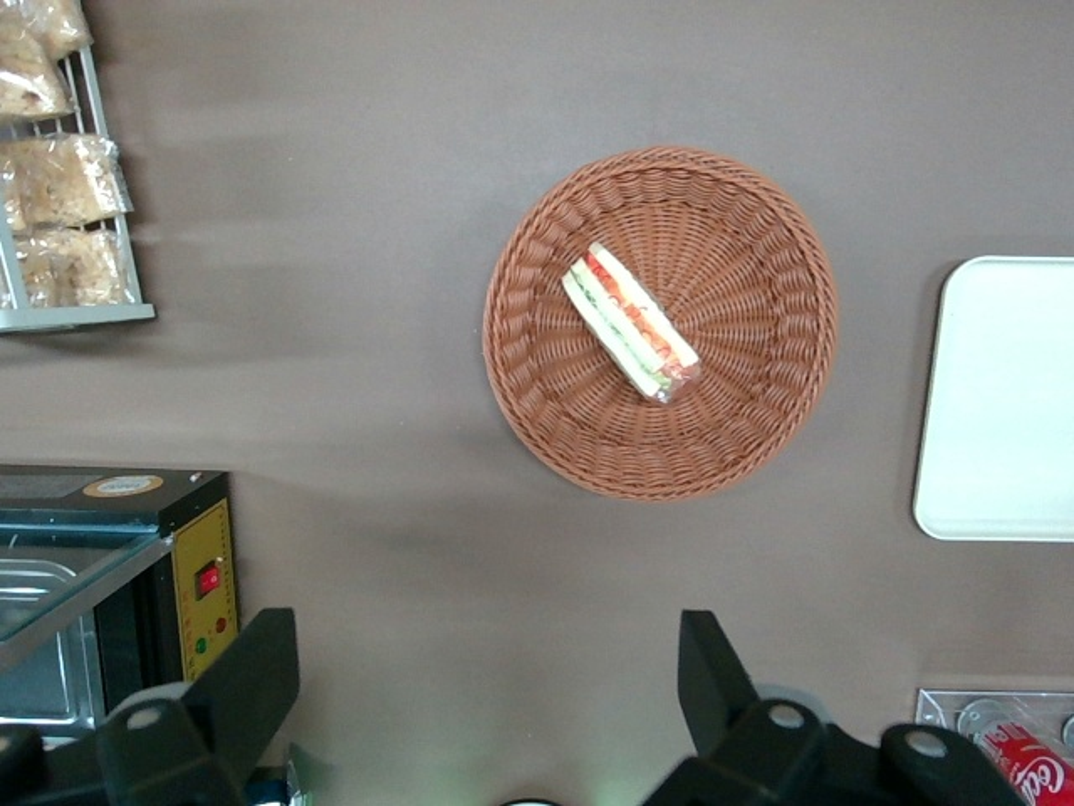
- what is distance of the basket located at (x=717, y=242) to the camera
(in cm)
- Approximately 56.5 cm.
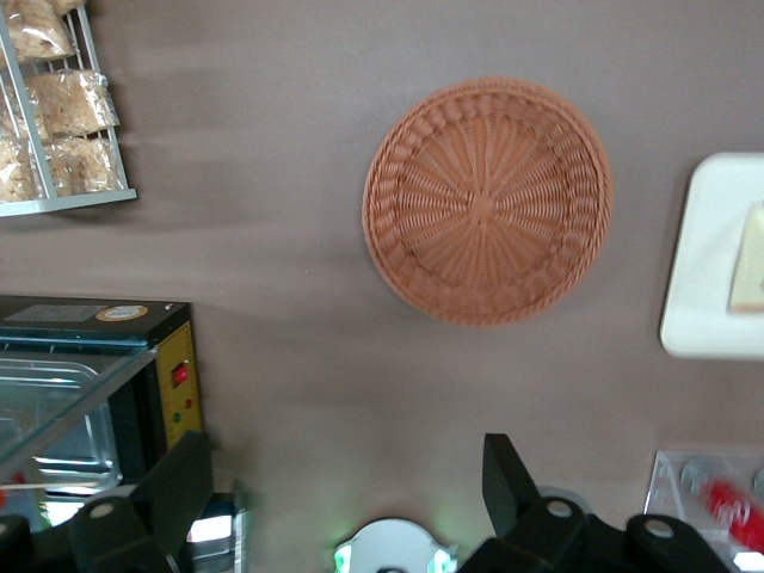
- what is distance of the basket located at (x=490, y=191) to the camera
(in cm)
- Approximately 58.4 cm.
